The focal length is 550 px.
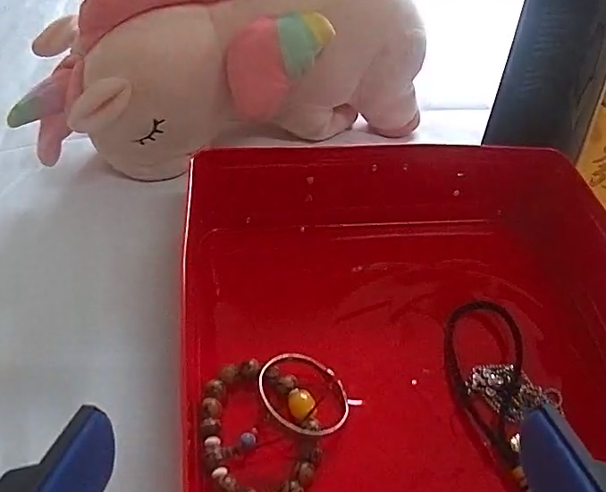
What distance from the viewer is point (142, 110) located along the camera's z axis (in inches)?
13.03

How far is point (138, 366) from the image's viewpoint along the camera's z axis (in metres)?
0.289

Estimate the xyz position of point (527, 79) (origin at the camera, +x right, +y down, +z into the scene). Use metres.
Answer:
(0.155, -0.117, 0.348)

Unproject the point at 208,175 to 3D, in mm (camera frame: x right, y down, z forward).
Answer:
(-58, -43, 331)

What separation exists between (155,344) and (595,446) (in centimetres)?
25.8

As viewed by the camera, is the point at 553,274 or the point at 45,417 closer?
the point at 45,417

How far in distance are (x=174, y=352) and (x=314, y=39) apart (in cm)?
21.3

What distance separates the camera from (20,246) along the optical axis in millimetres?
347

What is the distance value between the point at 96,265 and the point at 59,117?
0.344ft

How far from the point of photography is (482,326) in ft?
1.061

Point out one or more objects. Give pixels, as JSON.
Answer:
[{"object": "beaded bracelet", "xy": [256, 442]}]

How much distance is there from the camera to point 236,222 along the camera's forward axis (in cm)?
36.3

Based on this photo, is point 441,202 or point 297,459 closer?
point 297,459

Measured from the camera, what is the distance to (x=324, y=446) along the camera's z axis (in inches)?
10.38

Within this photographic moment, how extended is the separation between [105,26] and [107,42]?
1.2 cm

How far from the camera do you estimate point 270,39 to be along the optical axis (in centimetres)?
33.5

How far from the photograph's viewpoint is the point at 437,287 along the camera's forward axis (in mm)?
343

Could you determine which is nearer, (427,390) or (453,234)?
(427,390)
